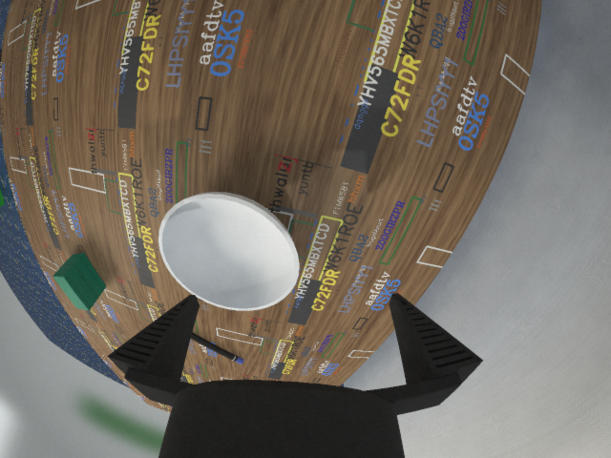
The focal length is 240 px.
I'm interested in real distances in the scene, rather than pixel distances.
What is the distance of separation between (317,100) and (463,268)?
590mm

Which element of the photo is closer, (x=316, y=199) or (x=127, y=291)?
(x=316, y=199)

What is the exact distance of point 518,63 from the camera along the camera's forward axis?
97 mm

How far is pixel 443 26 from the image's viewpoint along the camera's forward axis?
95mm

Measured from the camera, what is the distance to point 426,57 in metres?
0.110

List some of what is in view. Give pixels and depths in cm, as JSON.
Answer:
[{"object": "bowl", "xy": [228, 251], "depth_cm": 18.8}, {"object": "pencil", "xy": [216, 348], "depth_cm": 27.6}, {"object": "block", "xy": [80, 281], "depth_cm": 19.1}]

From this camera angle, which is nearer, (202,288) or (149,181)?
(149,181)

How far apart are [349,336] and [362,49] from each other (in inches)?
10.83

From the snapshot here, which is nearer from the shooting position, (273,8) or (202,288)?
(273,8)

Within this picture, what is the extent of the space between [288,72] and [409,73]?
74mm

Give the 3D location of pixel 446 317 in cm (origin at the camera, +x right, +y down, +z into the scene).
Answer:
(37.8, 23.7, 53.6)

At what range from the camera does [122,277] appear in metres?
0.221

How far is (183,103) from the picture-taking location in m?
0.129

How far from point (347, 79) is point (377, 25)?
4.2cm

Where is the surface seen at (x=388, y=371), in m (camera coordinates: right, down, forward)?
(0.296, 0.512, 0.718)

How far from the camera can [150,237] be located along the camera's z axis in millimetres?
188

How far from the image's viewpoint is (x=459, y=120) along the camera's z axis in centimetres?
13.0

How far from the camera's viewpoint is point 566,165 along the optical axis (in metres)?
0.243
